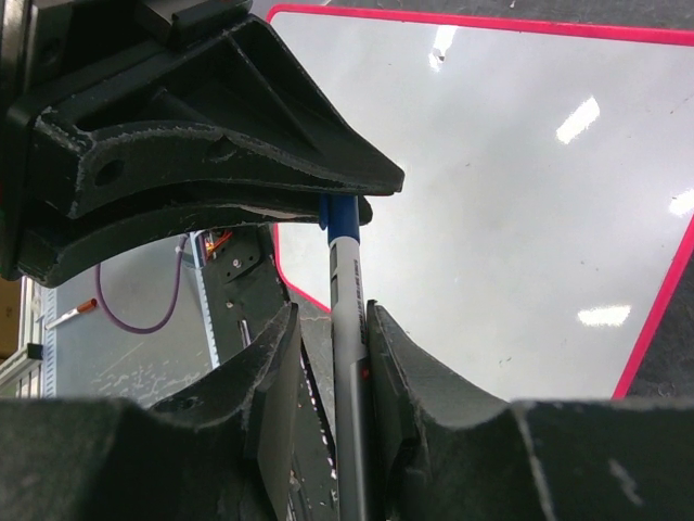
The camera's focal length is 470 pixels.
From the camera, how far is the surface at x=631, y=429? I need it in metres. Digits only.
0.033
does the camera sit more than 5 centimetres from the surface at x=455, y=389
Yes.
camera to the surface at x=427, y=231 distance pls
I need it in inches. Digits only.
13.8
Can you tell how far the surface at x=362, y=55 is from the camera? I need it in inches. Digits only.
13.2
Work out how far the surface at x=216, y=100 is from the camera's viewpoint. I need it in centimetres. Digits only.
14.3
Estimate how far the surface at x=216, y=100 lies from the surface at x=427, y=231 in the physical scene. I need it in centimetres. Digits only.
23.3
